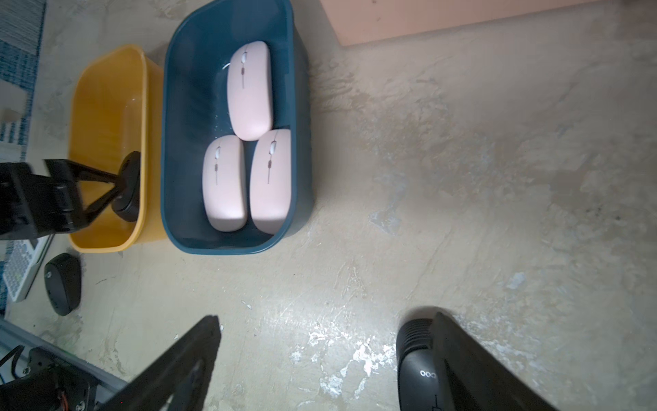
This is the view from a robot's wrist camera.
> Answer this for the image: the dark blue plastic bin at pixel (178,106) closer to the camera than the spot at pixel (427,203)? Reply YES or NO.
NO
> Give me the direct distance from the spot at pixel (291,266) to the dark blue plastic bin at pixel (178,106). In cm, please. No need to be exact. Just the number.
22
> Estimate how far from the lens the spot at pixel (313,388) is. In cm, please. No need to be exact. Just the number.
24
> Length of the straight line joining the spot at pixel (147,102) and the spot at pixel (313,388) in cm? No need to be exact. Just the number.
36
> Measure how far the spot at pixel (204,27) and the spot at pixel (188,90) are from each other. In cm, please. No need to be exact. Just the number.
7
